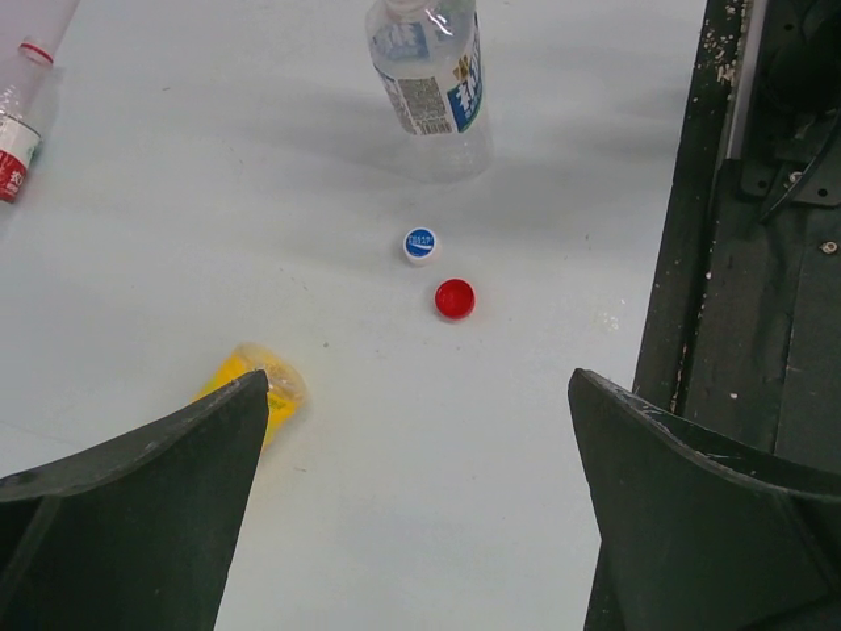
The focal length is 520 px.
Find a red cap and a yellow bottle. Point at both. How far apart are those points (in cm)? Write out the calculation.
Red cap: pixel (454, 296), depth ≈ 41.8 cm
Yellow bottle: pixel (287, 388), depth ≈ 40.0 cm
Offset in the image plane ≈ 15.0 cm
Depth offset = 41.8 − 40.0 = 1.8 cm
Total distance = √(offset in the image plane² + depth offset²) = √(15.0² + 1.8²) = 15.1 cm
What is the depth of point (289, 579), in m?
0.403
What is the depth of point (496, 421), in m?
0.396
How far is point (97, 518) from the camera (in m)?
0.072
